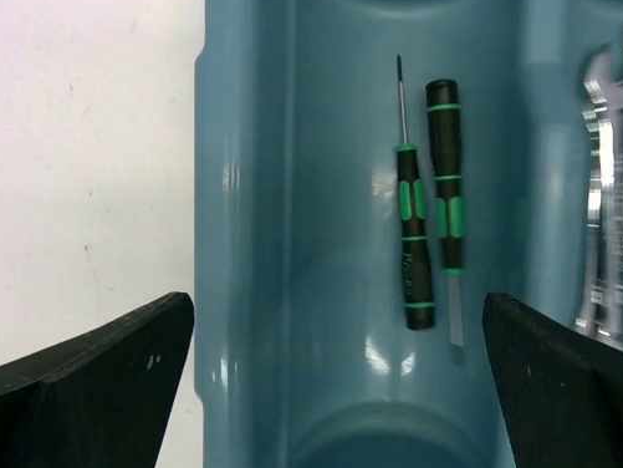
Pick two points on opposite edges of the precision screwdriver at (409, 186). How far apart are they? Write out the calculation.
Actual size: about 14.8 cm
Edges: (399, 56), (420, 329)
Size in the image = sqrt((420 - 399)^2 + (329 - 56)^2) = 274 px
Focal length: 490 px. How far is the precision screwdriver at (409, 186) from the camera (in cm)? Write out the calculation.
Depth = focal length * actual size / size in the image = 490 * 14.8 / 274 = 26.5 cm
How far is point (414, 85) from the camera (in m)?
0.263
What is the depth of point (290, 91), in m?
0.228
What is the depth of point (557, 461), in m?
0.096
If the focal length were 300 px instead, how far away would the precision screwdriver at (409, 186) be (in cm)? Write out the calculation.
Depth = focal length * actual size / size in the image = 300 * 14.8 / 274 = 16.2 cm
